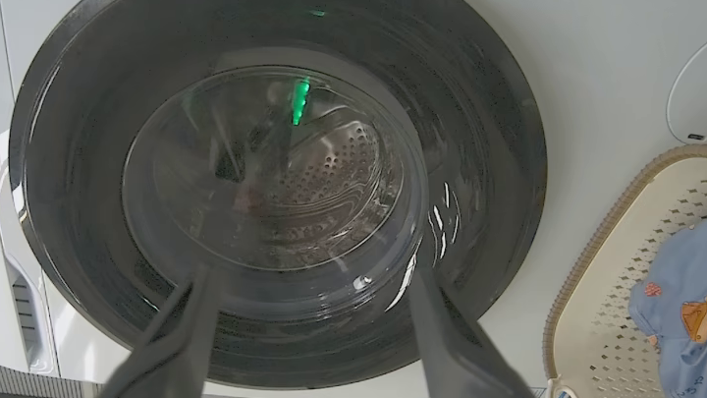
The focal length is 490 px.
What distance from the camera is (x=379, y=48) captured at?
14.24 inches

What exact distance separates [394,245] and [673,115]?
0.278 meters

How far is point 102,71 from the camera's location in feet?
1.110

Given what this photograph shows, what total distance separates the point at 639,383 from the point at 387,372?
0.257m

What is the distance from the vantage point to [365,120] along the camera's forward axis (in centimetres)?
46.7

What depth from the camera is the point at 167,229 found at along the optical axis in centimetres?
48.7

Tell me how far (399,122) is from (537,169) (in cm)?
12.0

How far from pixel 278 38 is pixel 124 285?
0.957ft

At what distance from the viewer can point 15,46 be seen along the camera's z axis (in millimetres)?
348

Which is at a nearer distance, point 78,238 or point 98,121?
point 98,121

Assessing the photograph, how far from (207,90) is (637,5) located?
1.163 feet

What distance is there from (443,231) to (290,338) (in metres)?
0.208

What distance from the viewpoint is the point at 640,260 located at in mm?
505

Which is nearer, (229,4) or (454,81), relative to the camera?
(229,4)

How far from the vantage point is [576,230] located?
20.28 inches

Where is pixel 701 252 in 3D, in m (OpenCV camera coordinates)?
(0.283, 0.044, 0.422)

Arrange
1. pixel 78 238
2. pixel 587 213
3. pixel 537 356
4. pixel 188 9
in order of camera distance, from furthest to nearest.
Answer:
pixel 537 356 > pixel 587 213 > pixel 78 238 > pixel 188 9

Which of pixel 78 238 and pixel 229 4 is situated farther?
pixel 78 238

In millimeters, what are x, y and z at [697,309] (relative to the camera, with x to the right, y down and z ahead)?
(283, 91, 425)

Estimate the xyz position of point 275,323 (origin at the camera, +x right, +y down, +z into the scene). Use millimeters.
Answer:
(-87, 140, 533)

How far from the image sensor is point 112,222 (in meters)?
0.437

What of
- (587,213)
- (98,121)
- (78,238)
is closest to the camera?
(98,121)

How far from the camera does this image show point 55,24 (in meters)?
0.343
